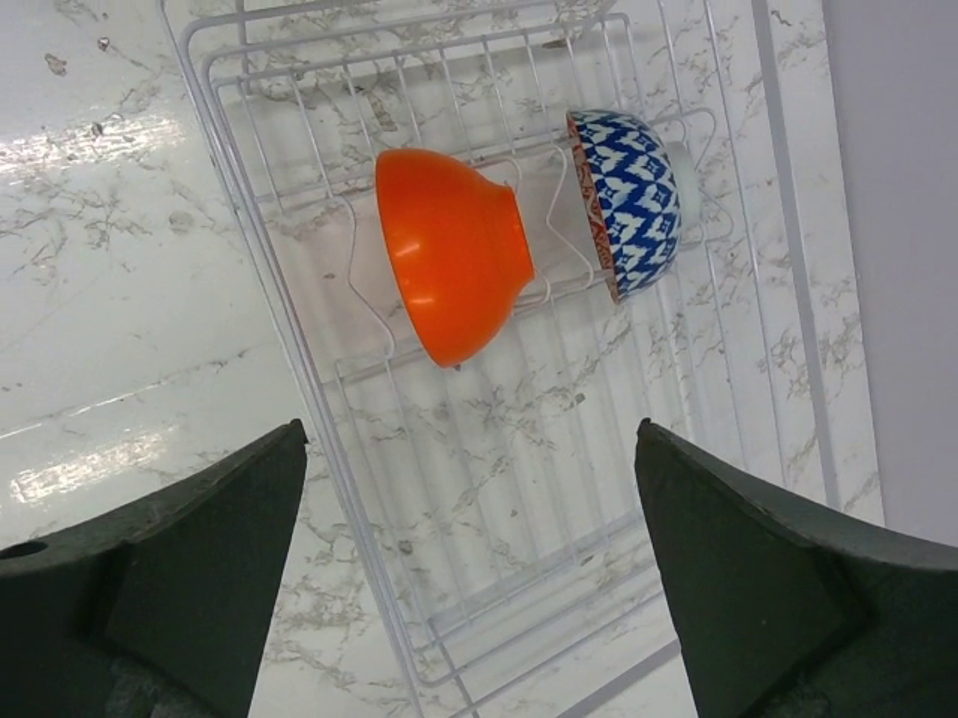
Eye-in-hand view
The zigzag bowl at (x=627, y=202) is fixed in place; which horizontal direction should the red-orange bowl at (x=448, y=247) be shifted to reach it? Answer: right
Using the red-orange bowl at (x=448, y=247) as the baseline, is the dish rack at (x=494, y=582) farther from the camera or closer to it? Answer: farther
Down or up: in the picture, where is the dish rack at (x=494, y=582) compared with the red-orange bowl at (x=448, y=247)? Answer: down
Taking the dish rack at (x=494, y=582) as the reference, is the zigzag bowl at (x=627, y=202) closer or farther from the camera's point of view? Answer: closer
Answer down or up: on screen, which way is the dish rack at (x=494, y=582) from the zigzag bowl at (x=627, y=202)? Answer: down
